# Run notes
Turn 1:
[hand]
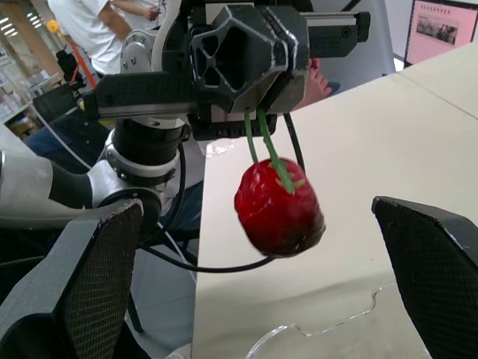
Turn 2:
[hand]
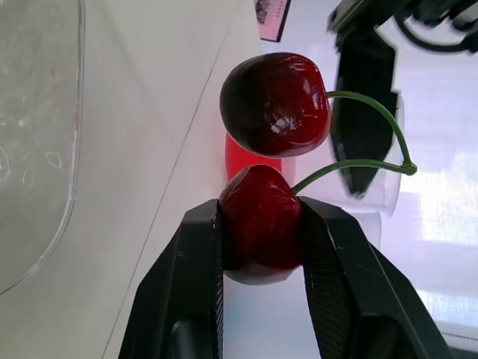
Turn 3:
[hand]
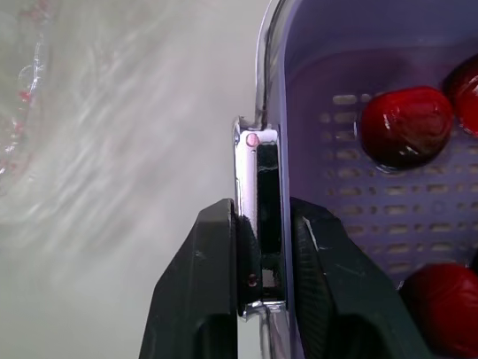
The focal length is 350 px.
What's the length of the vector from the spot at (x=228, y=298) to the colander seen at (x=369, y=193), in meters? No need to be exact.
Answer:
0.10
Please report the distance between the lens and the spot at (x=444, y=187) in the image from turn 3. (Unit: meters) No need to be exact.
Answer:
0.14
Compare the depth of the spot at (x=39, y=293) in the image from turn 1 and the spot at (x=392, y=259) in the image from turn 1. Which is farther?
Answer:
spot at (x=392, y=259) in the image from turn 1
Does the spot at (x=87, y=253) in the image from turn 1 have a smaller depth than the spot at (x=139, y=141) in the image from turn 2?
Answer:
yes
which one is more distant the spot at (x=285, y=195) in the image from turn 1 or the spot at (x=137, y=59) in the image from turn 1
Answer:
spot at (x=137, y=59) in the image from turn 1
